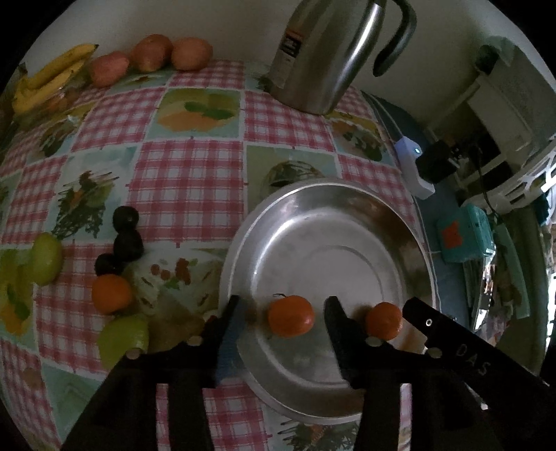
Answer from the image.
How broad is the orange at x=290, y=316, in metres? About 0.037 metres
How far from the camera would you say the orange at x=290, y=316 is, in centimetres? About 15.2 centimetres
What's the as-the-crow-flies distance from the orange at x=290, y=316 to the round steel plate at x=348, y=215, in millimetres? About 132 millimetres
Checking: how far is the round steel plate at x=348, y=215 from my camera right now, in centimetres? About 22.8 centimetres
